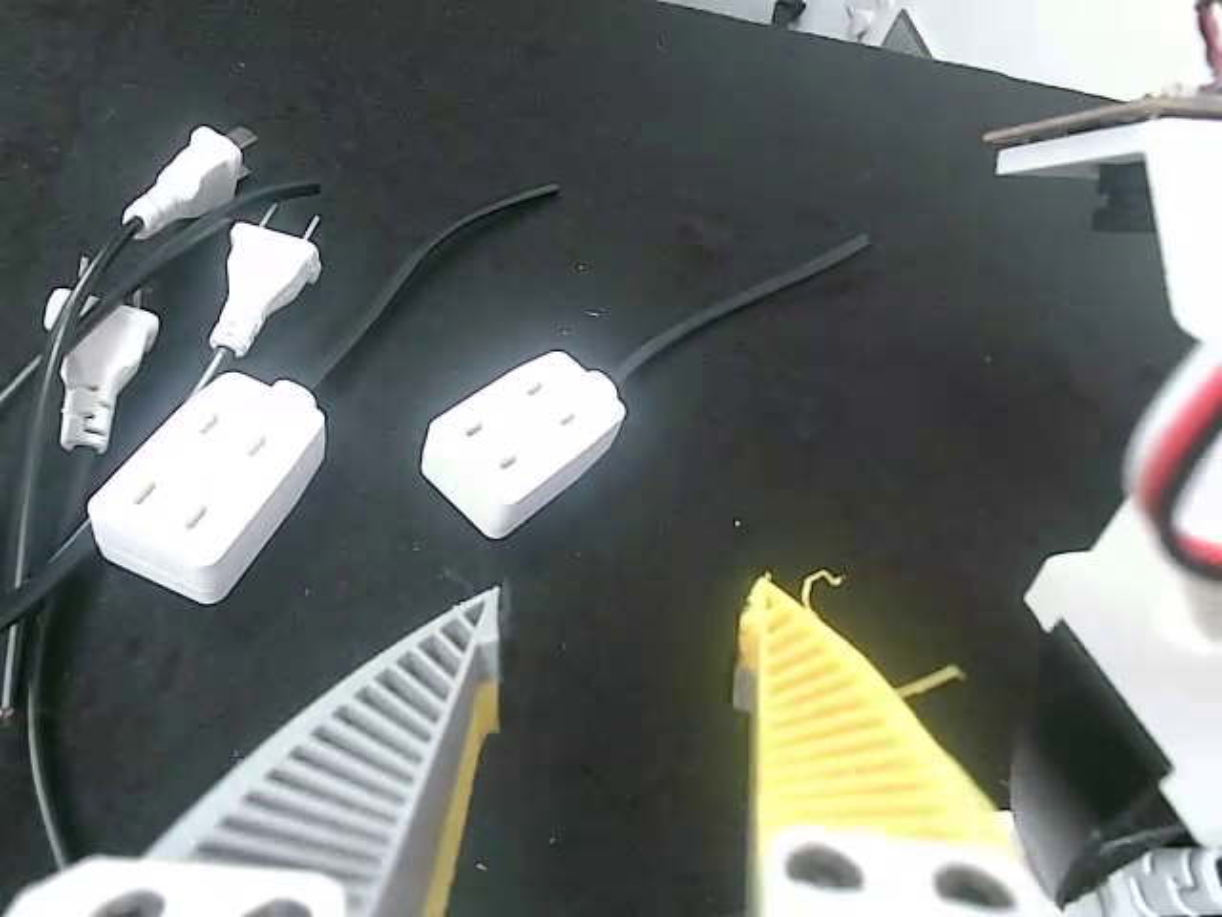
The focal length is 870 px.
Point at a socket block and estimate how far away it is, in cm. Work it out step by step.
Location: (205, 478)
Opposite edges: (139, 574), (284, 380)
Apparent size = √((284 − 139)² + (574 − 380)²) = 242 px
Actual size ≈ 5.5 cm
Depth = focal length × actual size / apparent size = 870 × 5.5 / 242 = 19.8 cm
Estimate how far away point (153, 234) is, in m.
0.23
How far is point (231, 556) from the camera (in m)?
0.18
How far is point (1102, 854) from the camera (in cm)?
13.2
